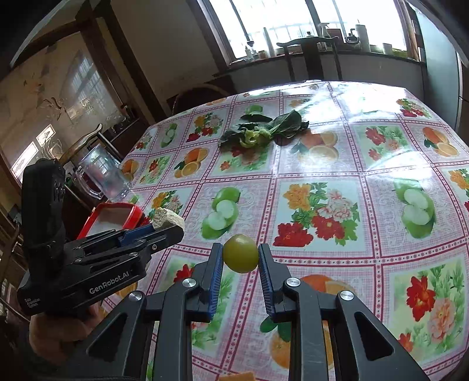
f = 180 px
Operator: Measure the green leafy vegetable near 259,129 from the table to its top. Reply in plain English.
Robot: Its top is 3.8 centimeters up.
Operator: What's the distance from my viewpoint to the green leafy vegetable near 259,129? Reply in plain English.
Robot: The depth is 29.9 centimeters.
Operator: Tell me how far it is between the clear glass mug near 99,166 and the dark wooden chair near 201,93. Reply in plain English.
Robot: About 150.9 centimeters, straight-line.
